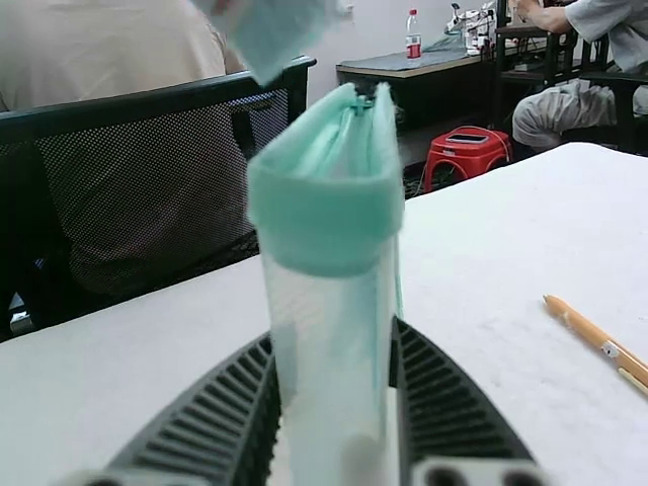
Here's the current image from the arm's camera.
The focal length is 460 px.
Now determine: point (494,438) or point (549,271), which is farther from the camera?
1) point (549,271)
2) point (494,438)
1
How far does the camera sit from point (496,298)?
1) 65.4 cm
2) 40.5 cm
2
Checking: how far is point (18,370) from point (538,304)?
1) 28.3 cm
2) 46.1 cm
3) 75.0 cm
4) 17.4 cm
2
Estimate depth: point (499,266).
1) 30.0 cm
2) 44.4 cm
2
how far is point (549,271) from point (496,298) in real life
1) 57.9 cm
2) 27.8 cm
3) 13.4 cm
4) 6.4 cm
4
What's the distance to point (18,370) from the camera position?
1) 41.1 cm
2) 20.9 cm
3) 10.6 cm
1
Depth reading at point (98,380)?
1) 37.4 cm
2) 19.7 cm
1
